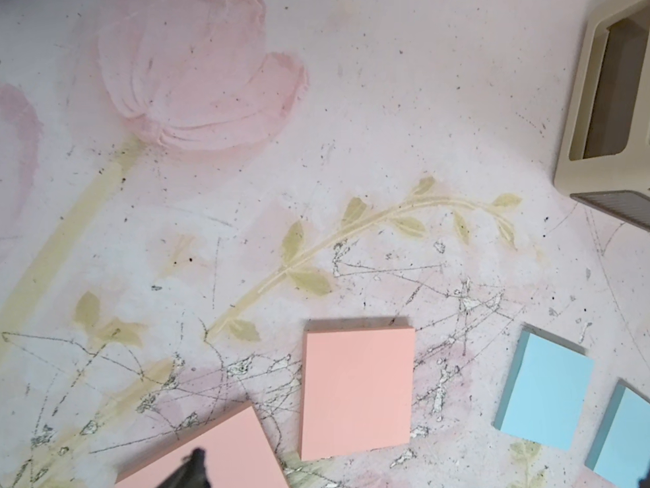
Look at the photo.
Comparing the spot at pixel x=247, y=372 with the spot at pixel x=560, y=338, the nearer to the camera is the spot at pixel x=247, y=372.
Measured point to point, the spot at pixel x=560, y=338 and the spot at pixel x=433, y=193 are 16.9 centimeters apart.
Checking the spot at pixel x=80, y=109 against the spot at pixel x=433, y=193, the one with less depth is the spot at pixel x=80, y=109.
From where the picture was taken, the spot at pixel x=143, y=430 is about 28.7 centimeters away.
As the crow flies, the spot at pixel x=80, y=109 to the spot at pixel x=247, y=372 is 16.6 centimeters.
